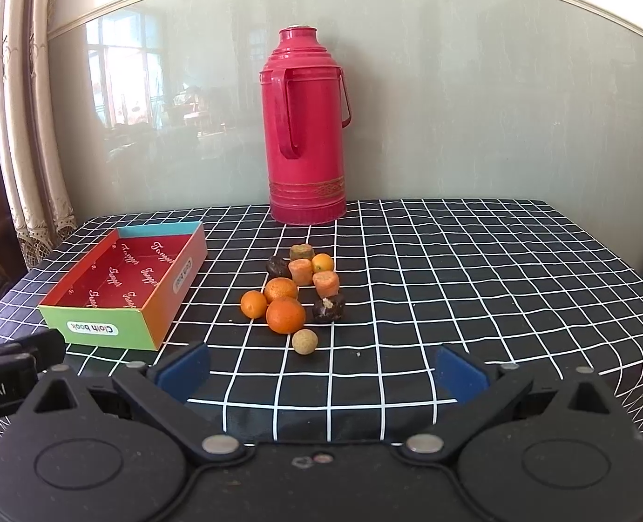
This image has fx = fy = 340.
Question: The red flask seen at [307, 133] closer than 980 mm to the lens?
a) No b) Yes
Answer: b

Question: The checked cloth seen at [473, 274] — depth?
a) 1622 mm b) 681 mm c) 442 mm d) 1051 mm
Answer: c

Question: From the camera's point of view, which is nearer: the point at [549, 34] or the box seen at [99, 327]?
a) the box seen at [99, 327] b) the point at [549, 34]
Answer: a

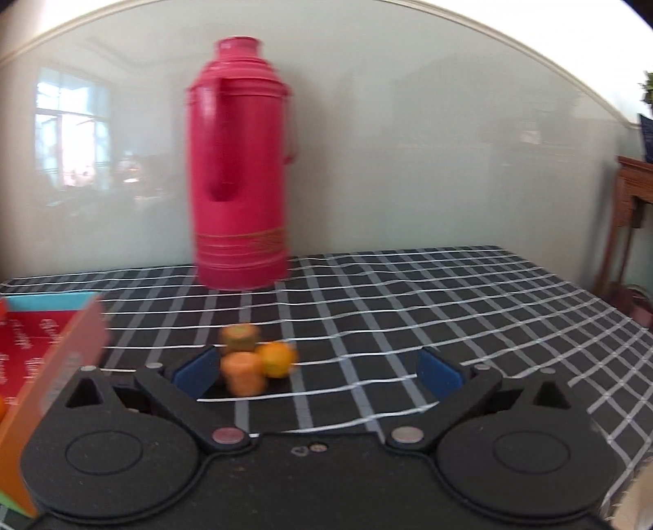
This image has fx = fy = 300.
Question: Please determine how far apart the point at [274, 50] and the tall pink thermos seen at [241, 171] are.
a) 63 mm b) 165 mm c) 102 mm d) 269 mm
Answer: d

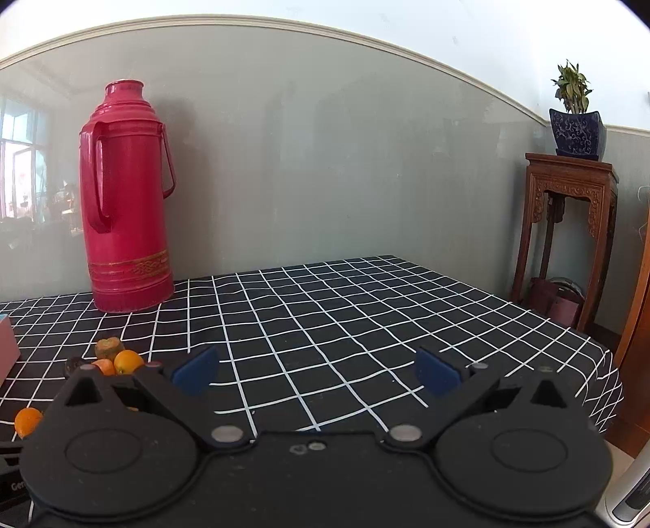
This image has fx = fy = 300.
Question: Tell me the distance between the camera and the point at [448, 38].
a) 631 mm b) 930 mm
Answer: a

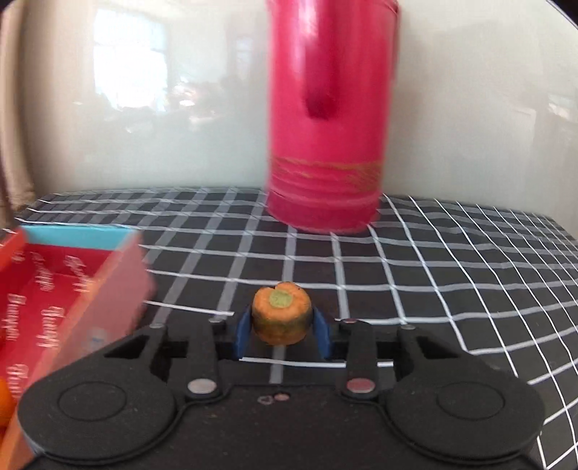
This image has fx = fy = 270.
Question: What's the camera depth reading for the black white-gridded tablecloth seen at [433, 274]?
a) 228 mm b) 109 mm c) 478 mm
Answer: a

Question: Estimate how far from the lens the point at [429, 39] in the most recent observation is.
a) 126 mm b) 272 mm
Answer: b

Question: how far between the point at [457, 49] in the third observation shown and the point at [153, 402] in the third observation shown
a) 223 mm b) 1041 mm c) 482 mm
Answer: b

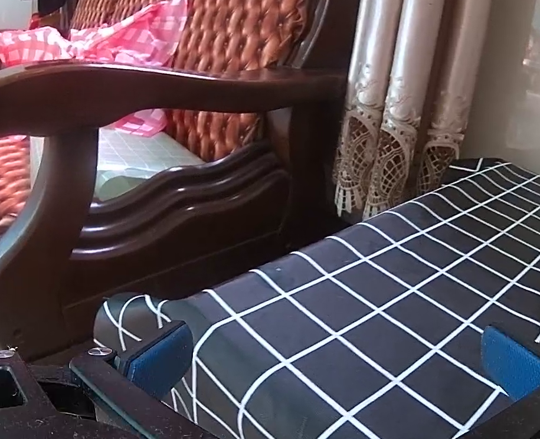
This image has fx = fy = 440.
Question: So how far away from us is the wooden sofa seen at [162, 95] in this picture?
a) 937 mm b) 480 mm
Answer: b

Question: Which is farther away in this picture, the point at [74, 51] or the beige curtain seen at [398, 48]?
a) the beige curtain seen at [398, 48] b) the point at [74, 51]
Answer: b

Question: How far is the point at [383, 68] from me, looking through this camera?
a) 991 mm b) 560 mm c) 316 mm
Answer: b

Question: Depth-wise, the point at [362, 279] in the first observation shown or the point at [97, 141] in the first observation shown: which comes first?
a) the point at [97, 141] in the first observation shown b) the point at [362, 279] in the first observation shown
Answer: b

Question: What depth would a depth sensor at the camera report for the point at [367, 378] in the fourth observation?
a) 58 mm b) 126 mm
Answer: a

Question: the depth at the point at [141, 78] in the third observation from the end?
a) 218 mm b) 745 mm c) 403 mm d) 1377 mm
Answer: c

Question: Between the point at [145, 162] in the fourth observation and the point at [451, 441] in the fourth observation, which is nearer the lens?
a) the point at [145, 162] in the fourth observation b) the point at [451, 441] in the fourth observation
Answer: b

